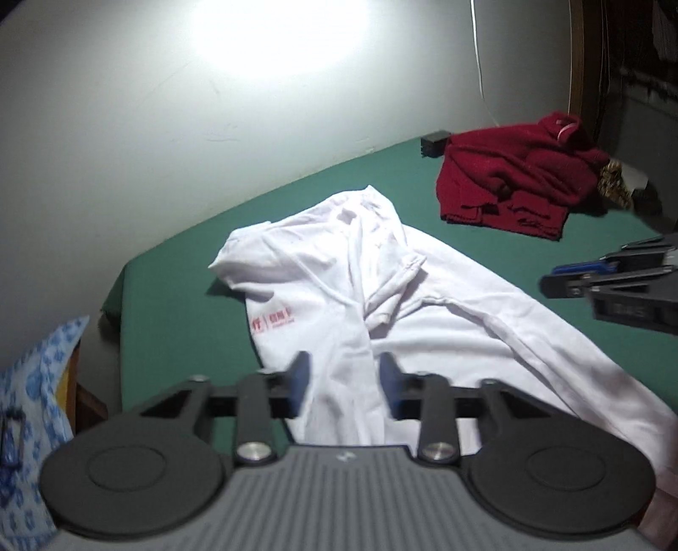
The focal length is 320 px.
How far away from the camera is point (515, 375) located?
0.775 ft

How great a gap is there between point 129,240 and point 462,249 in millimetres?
556

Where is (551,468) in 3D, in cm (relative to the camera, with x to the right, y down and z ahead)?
(4.2, 3.9, 4.7)

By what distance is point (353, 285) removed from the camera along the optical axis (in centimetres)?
31.9

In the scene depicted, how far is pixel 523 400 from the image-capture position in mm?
80

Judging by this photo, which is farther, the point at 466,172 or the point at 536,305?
the point at 466,172

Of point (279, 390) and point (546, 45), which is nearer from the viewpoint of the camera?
point (279, 390)

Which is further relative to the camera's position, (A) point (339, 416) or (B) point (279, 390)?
(A) point (339, 416)

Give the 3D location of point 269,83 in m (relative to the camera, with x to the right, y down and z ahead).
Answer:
(-0.141, -0.356, 0.475)

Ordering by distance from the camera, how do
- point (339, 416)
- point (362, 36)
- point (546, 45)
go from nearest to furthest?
point (339, 416), point (362, 36), point (546, 45)

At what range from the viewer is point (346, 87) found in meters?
0.554

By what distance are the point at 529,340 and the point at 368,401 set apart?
0.154 meters

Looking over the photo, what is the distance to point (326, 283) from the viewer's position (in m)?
0.343

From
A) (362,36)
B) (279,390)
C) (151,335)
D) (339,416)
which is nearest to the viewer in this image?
(279,390)

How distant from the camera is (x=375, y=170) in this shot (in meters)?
0.585

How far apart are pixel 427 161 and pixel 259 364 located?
0.500 meters

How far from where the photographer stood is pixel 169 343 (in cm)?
32.8

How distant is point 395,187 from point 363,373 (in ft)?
1.179

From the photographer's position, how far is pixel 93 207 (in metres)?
0.407

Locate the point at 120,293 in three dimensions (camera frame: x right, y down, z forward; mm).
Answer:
(-441, 23, 498)

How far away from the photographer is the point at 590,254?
0.337 metres

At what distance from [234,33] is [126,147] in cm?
26.4

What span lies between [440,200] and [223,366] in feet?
1.230
